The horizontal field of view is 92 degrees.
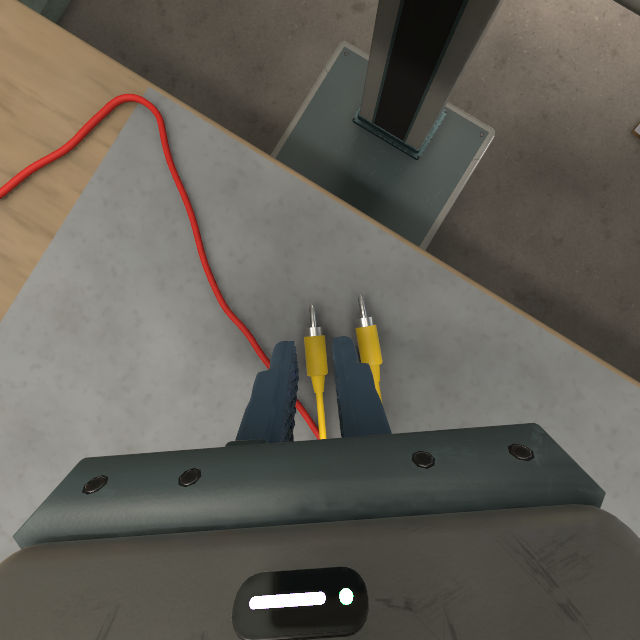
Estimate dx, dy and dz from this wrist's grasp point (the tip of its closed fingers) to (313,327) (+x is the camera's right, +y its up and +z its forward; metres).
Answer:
(-0.001, 0.014, 0.015)

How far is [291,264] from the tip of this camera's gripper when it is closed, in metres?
0.06

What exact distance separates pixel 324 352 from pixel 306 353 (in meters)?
0.01

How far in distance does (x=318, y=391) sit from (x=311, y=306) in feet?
0.16

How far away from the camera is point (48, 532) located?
0.06 metres

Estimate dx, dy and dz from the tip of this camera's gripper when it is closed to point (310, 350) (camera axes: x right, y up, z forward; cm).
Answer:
(-0.3, 0.1, 1.4)

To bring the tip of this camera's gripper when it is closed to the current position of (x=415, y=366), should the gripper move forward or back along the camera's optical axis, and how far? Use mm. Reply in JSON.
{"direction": "forward", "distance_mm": 25}

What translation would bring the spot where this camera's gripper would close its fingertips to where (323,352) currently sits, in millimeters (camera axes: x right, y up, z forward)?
(5, 0, 16)

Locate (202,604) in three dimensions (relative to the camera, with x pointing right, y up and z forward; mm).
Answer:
(-17, -41, 45)

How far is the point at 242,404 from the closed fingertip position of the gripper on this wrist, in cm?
6.1

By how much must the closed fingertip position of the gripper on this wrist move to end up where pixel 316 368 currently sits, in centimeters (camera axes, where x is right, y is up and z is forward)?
(0.1, -0.9, 1.3)

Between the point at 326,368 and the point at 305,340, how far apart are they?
20 millimetres

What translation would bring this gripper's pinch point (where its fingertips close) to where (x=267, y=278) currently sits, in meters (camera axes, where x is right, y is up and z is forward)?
(-0.030, 0.044, 0.027)

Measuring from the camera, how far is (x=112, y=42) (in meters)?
0.99

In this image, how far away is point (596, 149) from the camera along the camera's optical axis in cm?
96.6

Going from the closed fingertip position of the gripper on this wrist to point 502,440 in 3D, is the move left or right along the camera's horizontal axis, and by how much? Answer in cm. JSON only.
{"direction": "right", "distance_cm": 4.3}

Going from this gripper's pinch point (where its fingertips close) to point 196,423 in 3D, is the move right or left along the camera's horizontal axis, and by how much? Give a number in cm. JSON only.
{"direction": "left", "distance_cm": 7.3}

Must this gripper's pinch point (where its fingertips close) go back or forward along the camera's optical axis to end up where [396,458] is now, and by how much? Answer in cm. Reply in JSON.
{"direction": "back", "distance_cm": 9.6}

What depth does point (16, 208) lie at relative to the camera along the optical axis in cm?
19.2

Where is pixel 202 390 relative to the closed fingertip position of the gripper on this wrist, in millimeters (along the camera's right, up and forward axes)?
(-69, -24, 26)
